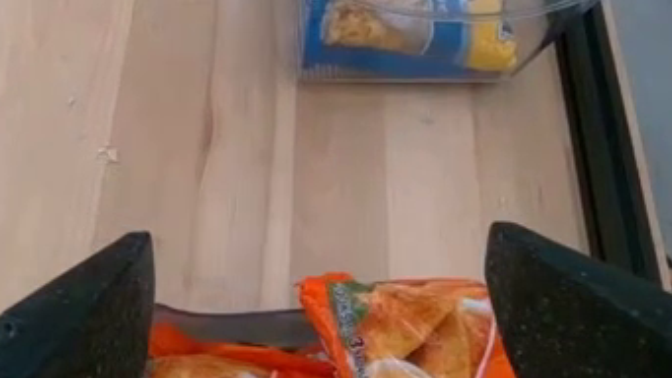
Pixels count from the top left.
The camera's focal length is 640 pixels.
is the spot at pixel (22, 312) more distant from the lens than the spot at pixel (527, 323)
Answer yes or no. no
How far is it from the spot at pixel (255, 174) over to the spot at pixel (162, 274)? about 6.8 cm
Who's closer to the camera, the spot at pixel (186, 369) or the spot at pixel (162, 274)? the spot at pixel (186, 369)
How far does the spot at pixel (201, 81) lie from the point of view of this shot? about 33.8 cm
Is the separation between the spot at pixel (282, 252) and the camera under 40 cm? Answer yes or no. yes
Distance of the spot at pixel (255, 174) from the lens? about 32.3 cm
